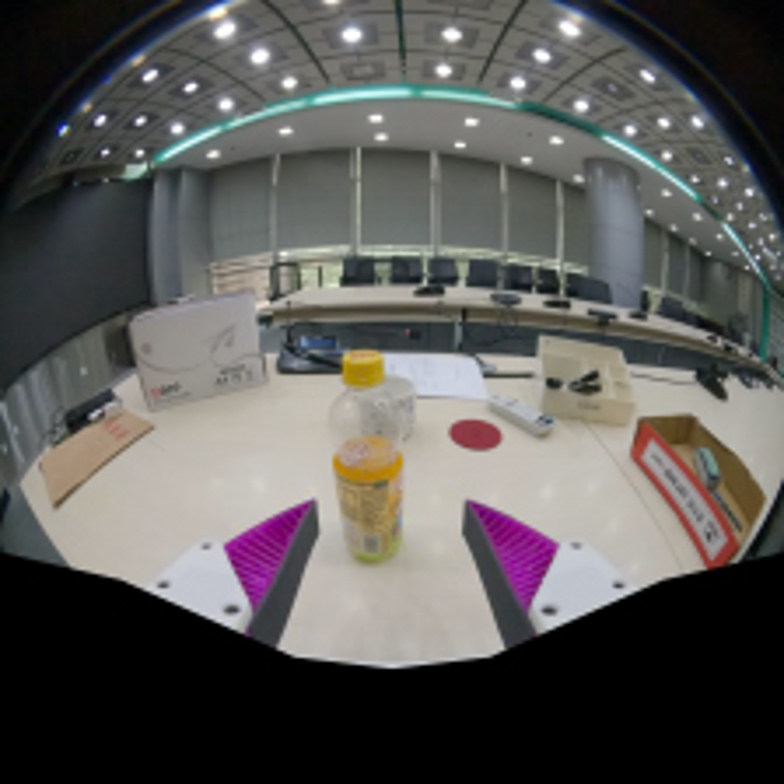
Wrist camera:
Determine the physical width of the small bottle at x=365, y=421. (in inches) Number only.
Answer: 2.0
